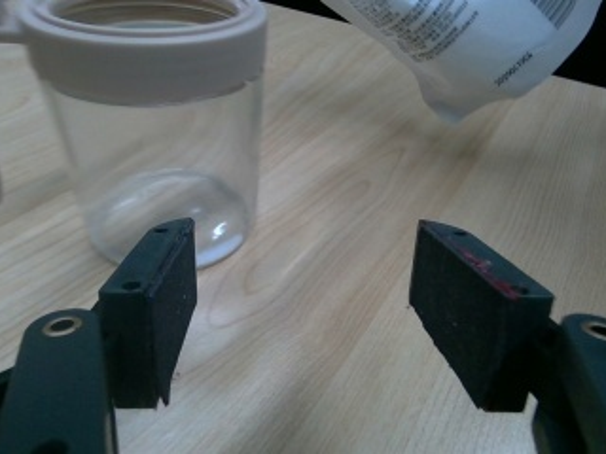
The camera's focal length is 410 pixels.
the jar at (148, 142) distance from lens (cm) = 12.8
point (199, 171) z-depth (cm) = 14.2
point (529, 307) depth estimate (cm) = 7.1
